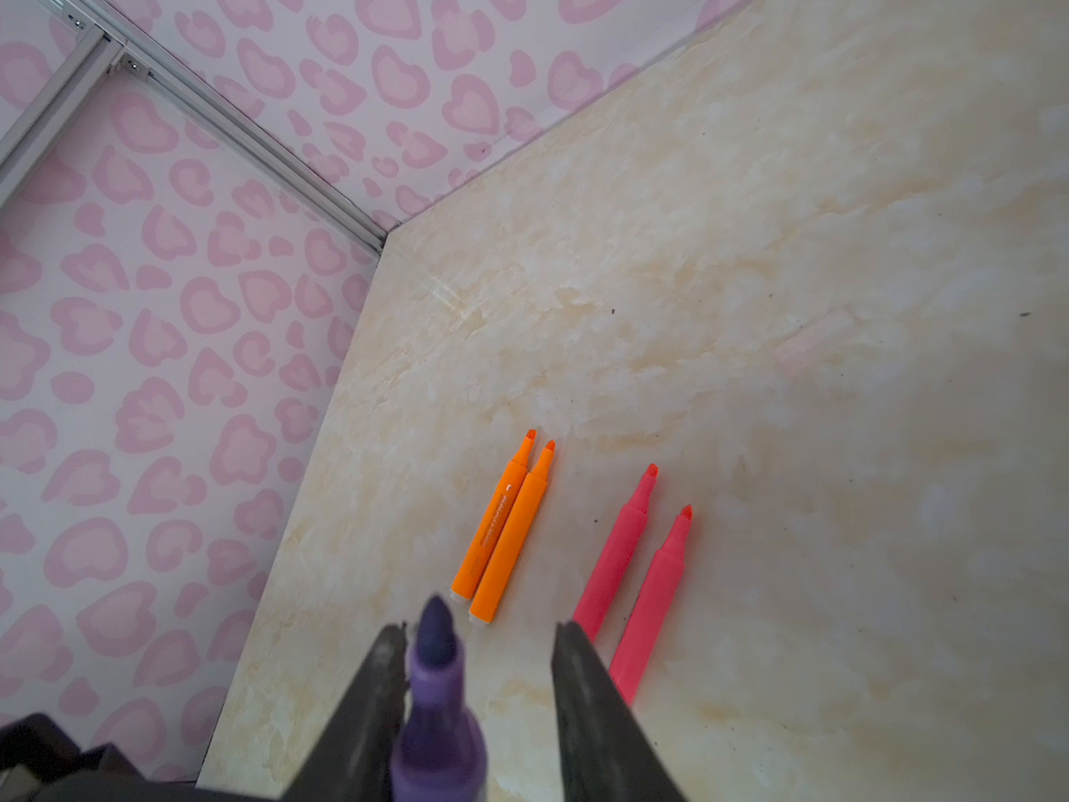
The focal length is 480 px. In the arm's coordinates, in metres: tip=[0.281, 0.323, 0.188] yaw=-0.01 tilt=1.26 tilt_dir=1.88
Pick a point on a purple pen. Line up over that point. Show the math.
Purple pen: at (440, 762)
Spot straight below the gripper: (776, 712)
Gap right in the picture ≈ 0.008 m, ignoring height (the point only appears left of the landing spot because of the viewpoint)
Gap up in the picture ≈ -0.016 m
Picture right, in the arm's axes = (cos(yaw), sin(yaw)) = (cos(-0.01), sin(-0.01)) = (1.000, -0.010)
Picture up, in the arm's axes = (-sin(yaw), cos(yaw)) = (0.010, 1.000)
Move = gap right · picture right + gap up · picture up = 0.008 · (1.000, -0.010) + (-0.016) · (0.010, 1.000) = (0.008, -0.016) m
Goal = tip + move = (0.281, 0.323) + (0.008, -0.016) = (0.289, 0.307) m
Length of the move = √(0.008² + (-0.016)²) = 0.018 m
Lined up before moving (within 0.02 m)? 0.018 < 0.02, so yes
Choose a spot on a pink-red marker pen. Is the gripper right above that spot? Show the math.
Pink-red marker pen: at (595, 614)
Spot straight below the gripper: (776, 712)
Gap right in the picture ≈ -0.072 m
Gap up in the picture ≈ 0.046 m
Picture right, in the arm's axes = (cos(yaw), sin(yaw)) = (cos(-0.01), sin(-0.01)) = (1.000, -0.010)
Picture up, in the arm's axes = (-sin(yaw), cos(yaw)) = (0.010, 1.000)
Move = gap right · picture right + gap up · picture up = -0.072 · (1.000, -0.010) + 0.046 · (0.010, 1.000) = (-0.072, 0.047) m
Goal = tip + move = (0.281, 0.323) + (-0.072, 0.047) = (0.209, 0.370) m
Length of the move = √((-0.072)² + 0.047²) = 0.086 m
Lined up (within 0.02 m)? 0.086 ≥ 0.02, so no
